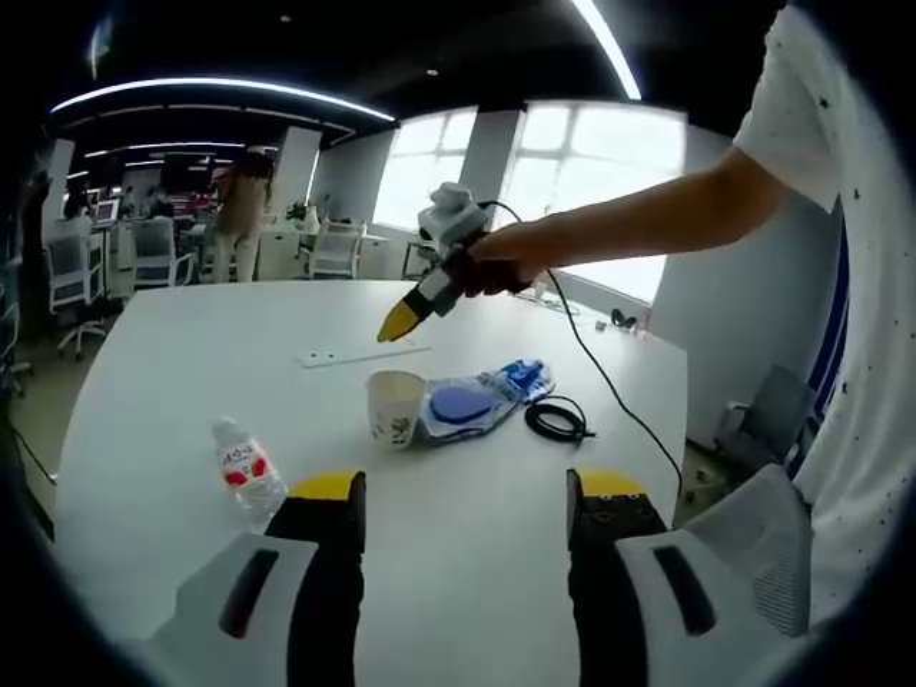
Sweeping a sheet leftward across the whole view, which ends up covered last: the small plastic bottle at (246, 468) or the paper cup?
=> The small plastic bottle
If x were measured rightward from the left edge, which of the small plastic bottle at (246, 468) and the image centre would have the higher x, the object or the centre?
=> The centre
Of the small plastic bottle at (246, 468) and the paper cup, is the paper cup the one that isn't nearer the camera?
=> Yes
